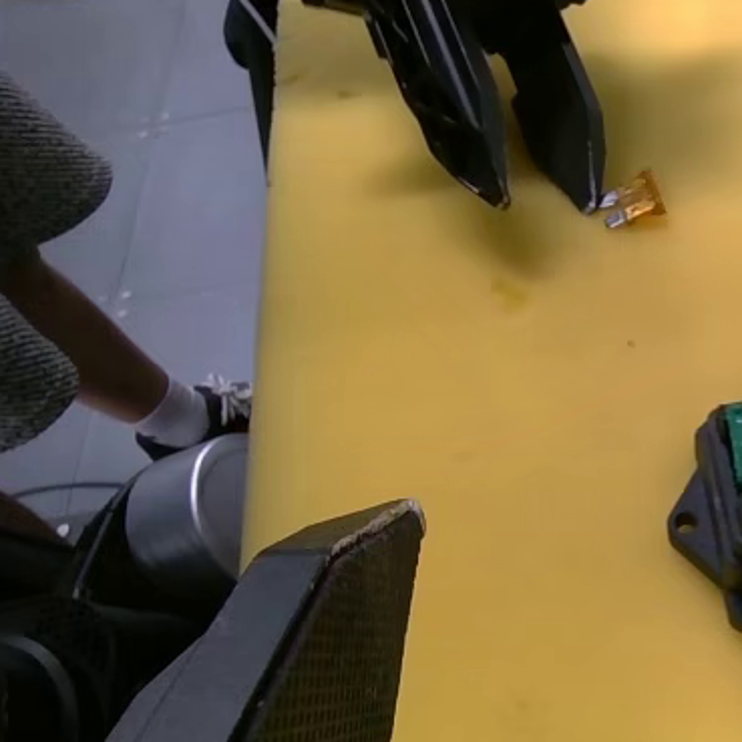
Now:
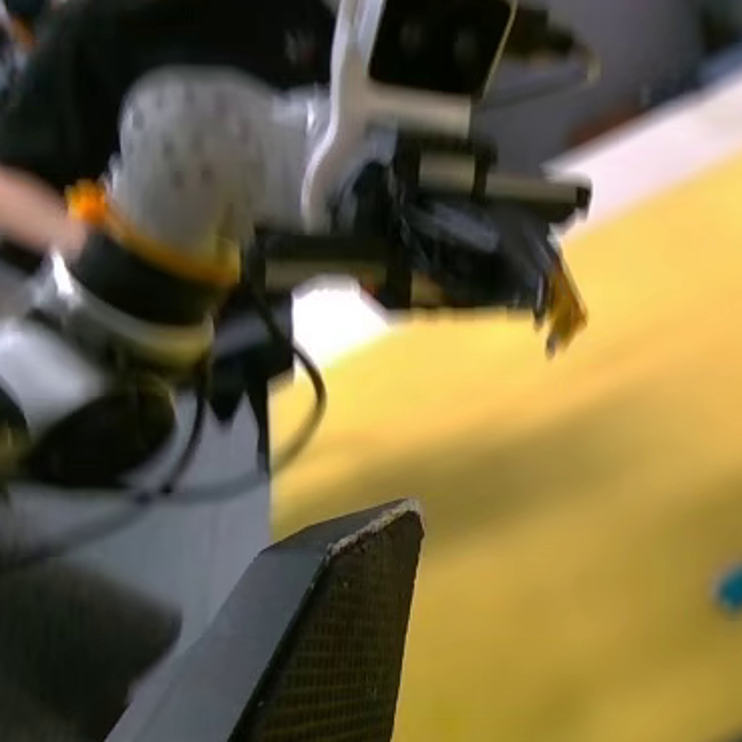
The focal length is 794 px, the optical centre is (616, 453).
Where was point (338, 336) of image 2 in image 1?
out of view
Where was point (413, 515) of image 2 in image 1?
on the gripper
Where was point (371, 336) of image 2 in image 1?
out of view
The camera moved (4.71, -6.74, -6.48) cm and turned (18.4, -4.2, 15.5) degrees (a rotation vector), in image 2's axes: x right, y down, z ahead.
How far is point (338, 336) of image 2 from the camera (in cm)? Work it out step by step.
Same point in image 1: out of view, so can't triangulate
Depth by eye ≈ 52.1 cm
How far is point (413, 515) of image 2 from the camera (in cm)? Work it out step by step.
Same point in image 1: it moves with the camera, so can't triangulate
Depth by eye ≈ 10.3 cm
